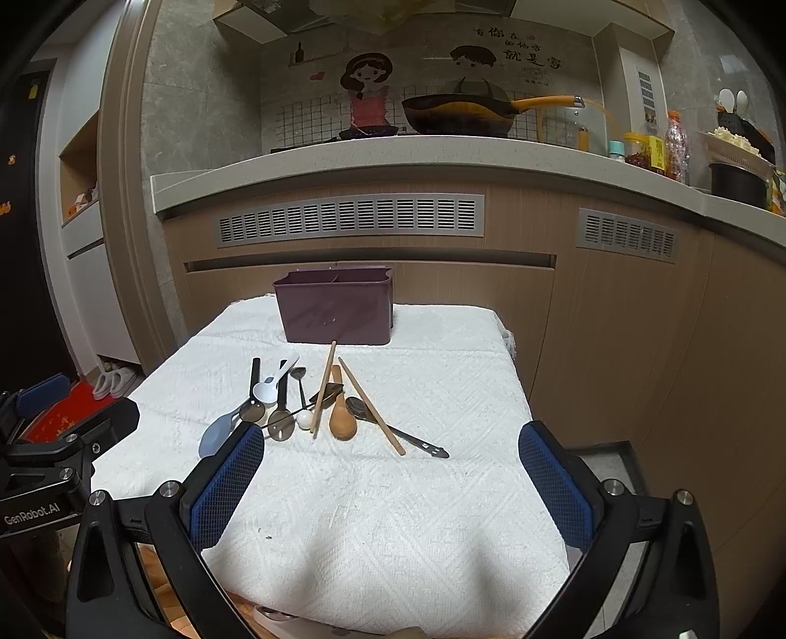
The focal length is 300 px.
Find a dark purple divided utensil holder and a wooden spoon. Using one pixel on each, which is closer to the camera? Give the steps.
Dark purple divided utensil holder: pixel (323, 304), depth ≈ 45.3 cm
Wooden spoon: pixel (342, 422), depth ≈ 31.9 cm
Depths: 31.9 < 45.3
Closer: wooden spoon
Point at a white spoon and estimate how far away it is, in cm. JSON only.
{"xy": [266, 391], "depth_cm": 37.1}
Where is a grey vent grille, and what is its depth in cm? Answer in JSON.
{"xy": [604, 231], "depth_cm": 46.9}
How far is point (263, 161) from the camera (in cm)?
49.2
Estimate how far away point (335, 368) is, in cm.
41.9
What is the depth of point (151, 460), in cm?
25.0
